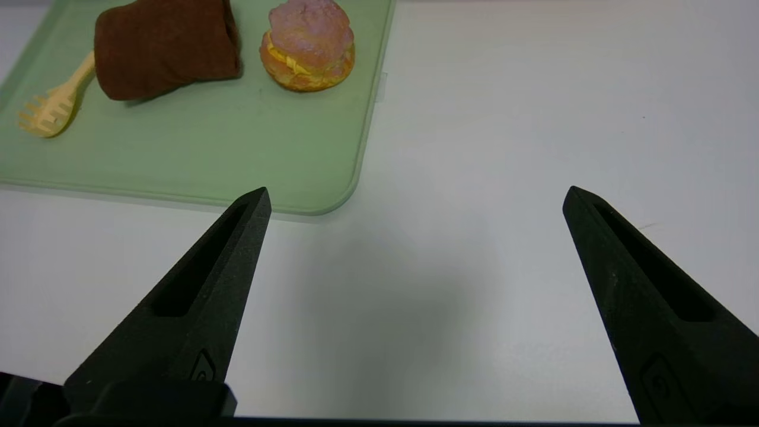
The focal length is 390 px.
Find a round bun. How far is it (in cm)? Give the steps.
Pixel: (306, 51)
Edges: (261, 45), (354, 45)
Size in the image = 354 − 261 = 93 px
Physical size ≈ 7.4 cm
Distance = focal length × physical size ÷ size in the image = 390 × 7.4 ÷ 93 = 31.0 cm
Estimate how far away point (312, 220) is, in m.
0.284
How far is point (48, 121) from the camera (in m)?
0.345
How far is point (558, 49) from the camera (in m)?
0.310
